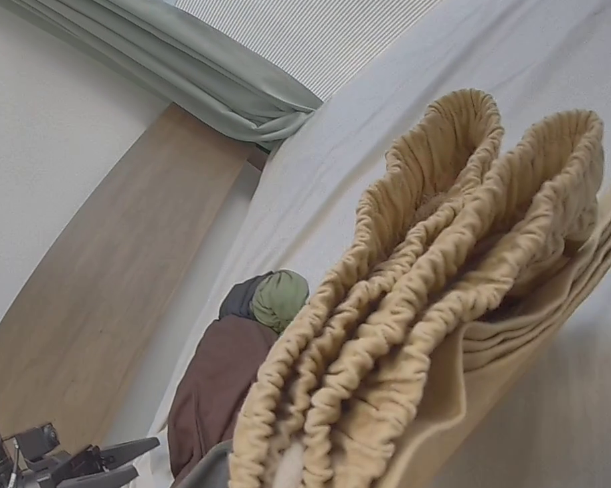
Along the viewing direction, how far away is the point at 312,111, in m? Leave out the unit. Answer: 1.328
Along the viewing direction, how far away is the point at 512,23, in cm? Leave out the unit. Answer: 47.3
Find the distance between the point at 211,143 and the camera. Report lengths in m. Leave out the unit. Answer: 1.335
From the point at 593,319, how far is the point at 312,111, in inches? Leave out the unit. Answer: 50.4
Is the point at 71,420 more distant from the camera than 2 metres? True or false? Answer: false
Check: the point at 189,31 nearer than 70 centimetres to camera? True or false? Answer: false
